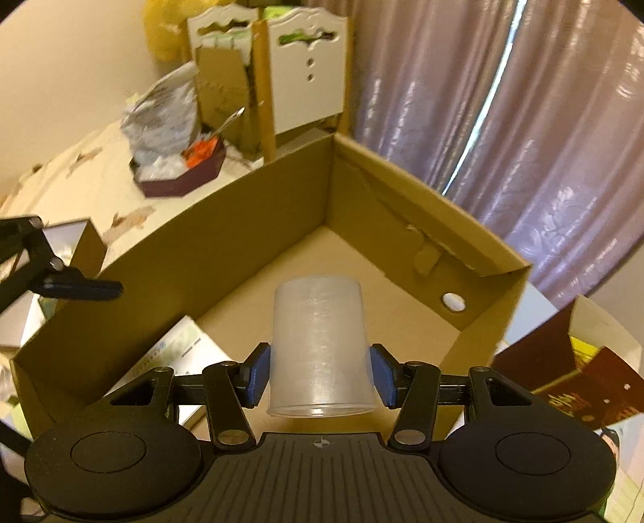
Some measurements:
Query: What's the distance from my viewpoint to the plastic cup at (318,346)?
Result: 113 mm, roughly.
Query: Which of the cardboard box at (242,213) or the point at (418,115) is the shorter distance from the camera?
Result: It looks like the cardboard box at (242,213) is nearer.
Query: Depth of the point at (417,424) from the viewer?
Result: Somewhere near 61 mm.
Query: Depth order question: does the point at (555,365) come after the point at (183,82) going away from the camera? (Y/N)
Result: N
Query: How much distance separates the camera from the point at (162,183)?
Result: 709 mm from the camera.
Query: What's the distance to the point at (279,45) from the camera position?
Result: Somewhere near 621 mm.
